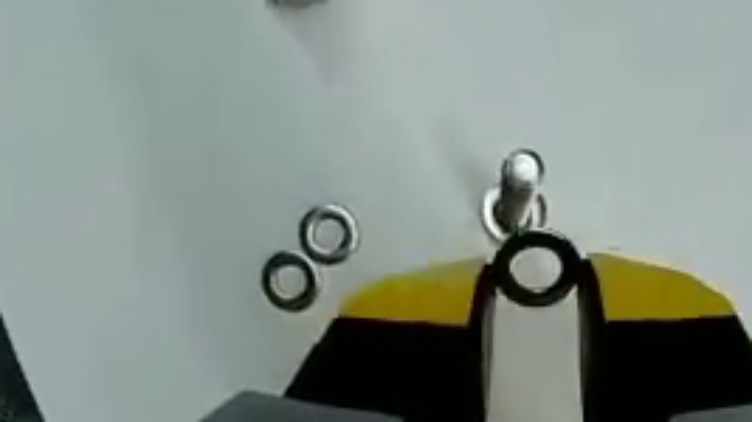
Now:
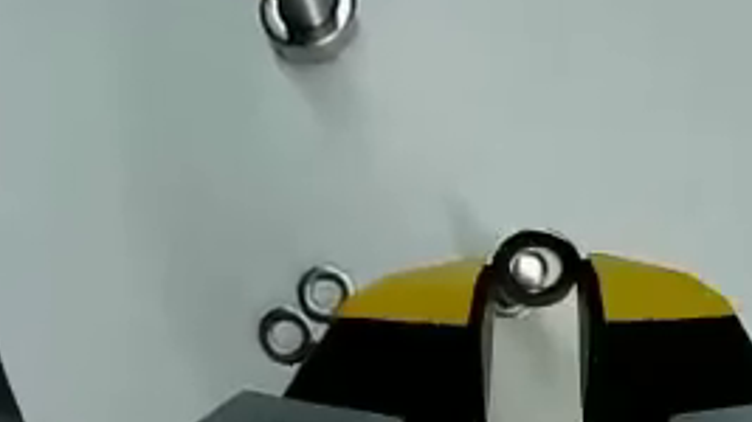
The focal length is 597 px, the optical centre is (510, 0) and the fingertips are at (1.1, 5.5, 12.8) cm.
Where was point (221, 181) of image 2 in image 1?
[217, 130]
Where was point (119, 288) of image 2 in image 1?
[121, 255]
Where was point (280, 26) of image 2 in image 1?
out of view
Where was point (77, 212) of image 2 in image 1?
[77, 182]
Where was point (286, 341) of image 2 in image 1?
[289, 286]
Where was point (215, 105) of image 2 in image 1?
[208, 56]
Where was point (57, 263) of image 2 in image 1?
[60, 238]
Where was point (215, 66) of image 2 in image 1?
[204, 15]
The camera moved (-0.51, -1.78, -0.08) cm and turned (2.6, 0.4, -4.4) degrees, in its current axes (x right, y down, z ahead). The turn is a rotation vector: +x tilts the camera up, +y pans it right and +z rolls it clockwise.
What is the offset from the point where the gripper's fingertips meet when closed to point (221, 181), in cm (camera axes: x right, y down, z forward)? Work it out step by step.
In image 1: (217, 130)
Lens distortion: too large to triangulate
Estimated depth ≈ 18.6 cm
Right of the camera ≈ -10.2 cm
Down from the camera ≈ 6.4 cm
From the fingertips = (right, down, depth) - fingertips = (-10.2, 6.4, 18.6) - (1.1, 5.5, 12.8) = (-11.3, 0.9, 5.8) cm
Between the fingers? no
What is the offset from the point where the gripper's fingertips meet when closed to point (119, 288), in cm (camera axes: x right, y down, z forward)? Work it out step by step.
In image 1: (121, 255)
Lens distortion: too large to triangulate
Estimated depth ≈ 15.8 cm
Right of the camera ≈ -13.7 cm
Down from the camera ≈ 10.1 cm
From the fingertips = (right, down, depth) - fingertips = (-13.7, 10.1, 15.8) - (1.1, 5.5, 12.8) = (-14.8, 4.6, 3.0) cm
Between the fingers? no
